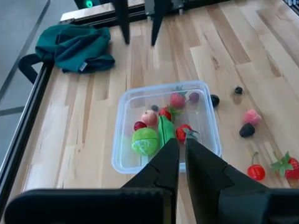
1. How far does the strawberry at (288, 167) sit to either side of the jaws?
Best guess: 0.180 meters to the right.
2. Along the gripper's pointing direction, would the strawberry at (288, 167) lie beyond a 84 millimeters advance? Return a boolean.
True
